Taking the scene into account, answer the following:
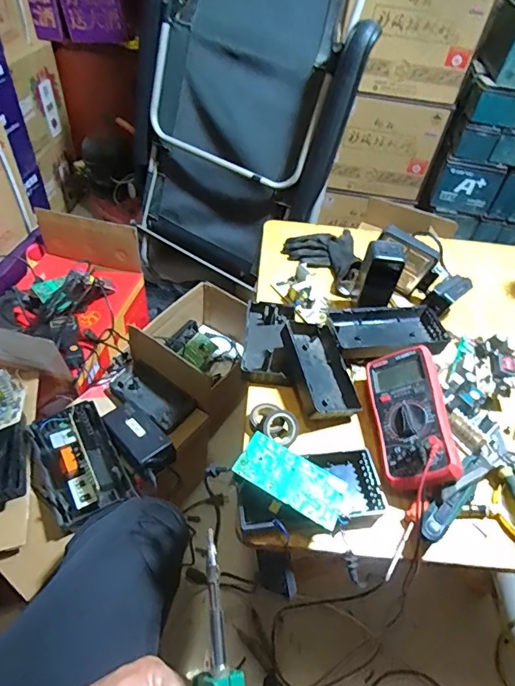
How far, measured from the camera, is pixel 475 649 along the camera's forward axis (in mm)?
930

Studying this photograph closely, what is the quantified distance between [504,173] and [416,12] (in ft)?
1.699

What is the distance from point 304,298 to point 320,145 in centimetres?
44.2

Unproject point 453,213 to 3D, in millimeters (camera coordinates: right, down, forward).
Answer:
(636, -422, 1420)

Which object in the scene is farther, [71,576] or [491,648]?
[491,648]

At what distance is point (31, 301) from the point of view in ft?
3.397

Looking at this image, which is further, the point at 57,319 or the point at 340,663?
the point at 57,319

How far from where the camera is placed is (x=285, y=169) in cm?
106.6

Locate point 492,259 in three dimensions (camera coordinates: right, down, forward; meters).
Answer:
(0.478, -0.170, 0.890)

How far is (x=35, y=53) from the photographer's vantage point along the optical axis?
55.31 inches

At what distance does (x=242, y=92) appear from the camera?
115.6cm

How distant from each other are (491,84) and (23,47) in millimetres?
1381

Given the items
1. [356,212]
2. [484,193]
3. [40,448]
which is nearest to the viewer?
[40,448]

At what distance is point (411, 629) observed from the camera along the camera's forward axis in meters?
0.987

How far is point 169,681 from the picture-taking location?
1.126ft

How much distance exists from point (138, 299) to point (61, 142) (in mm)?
864

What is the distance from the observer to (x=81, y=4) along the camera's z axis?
1.375m

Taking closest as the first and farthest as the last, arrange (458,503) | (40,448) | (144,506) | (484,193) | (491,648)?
1. (458,503)
2. (144,506)
3. (40,448)
4. (491,648)
5. (484,193)

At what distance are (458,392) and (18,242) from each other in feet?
3.580

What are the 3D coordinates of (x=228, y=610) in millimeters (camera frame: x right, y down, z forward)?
(-60, 552, 904)

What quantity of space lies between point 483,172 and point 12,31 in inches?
58.13

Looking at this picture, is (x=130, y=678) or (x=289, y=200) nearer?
(x=130, y=678)

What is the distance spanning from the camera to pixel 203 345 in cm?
128.9
